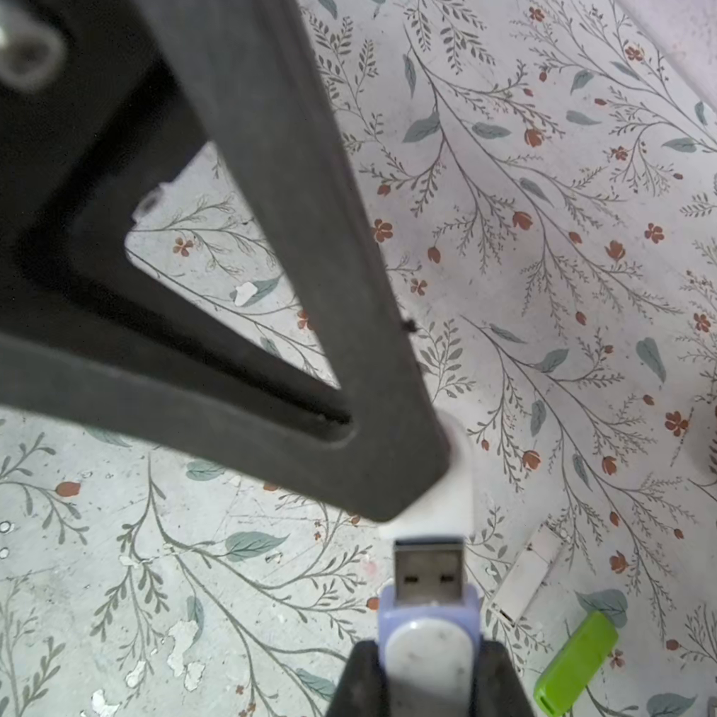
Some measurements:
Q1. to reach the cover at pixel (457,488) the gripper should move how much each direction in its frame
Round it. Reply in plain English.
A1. Go 0 cm to the right, 4 cm up and 0 cm forward.

